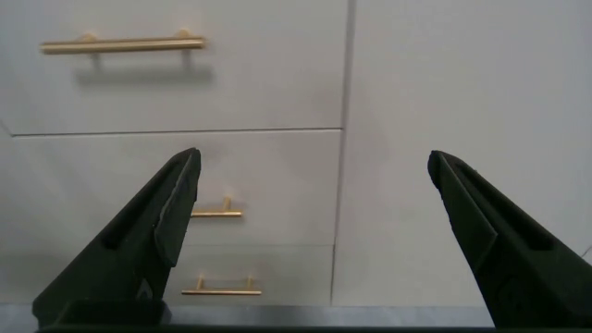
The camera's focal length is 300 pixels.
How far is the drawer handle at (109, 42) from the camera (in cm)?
25.8
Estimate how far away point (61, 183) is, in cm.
40.2
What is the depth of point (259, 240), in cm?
48.6
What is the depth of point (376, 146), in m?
0.35
